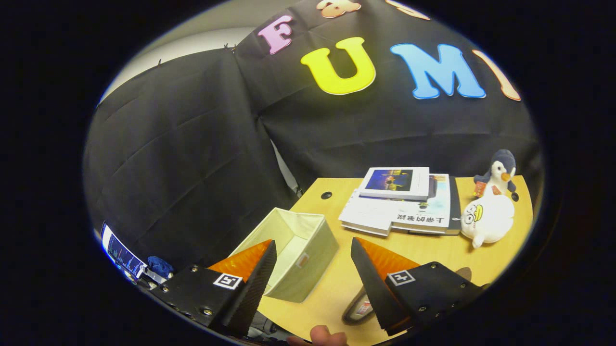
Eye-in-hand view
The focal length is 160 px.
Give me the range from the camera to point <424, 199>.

Close to 38.6 centimeters.

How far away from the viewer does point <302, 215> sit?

Looks like 42.6 centimeters.

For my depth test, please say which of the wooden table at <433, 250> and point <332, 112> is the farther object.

I'd go with point <332, 112>.

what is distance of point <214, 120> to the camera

The camera is 78.9 centimeters from point <214, 120>.

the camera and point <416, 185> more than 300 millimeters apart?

yes

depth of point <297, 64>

It's about 62.9 centimeters away.

